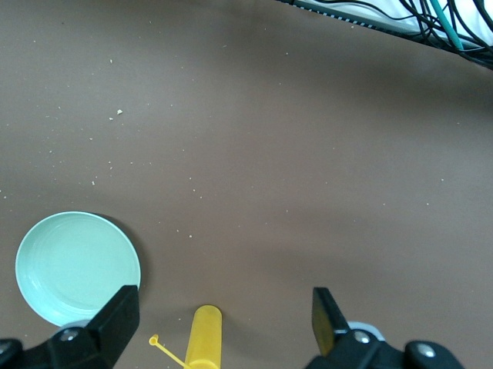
how far forward along the approach axis is the mint green plate at column 75, row 259 relative to the finger tips Answer: 0.321 m
can u tell if the mint green plate at column 75, row 259 is left or right of gripper Answer: Left
